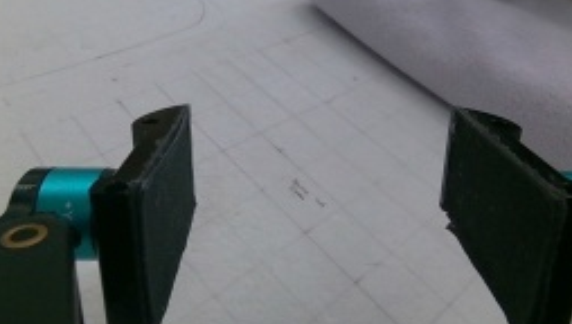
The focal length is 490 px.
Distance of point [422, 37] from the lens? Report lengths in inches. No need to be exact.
The depth is 9 inches.
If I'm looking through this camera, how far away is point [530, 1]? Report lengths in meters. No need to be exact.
Approximately 0.26 meters.
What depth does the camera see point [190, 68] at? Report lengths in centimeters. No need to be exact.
Roughly 23 centimeters from the viewpoint.
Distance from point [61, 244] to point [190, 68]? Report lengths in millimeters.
Approximately 173 millimeters.
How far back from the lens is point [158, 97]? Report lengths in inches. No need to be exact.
I'd estimate 8 inches.
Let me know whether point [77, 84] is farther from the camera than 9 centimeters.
yes
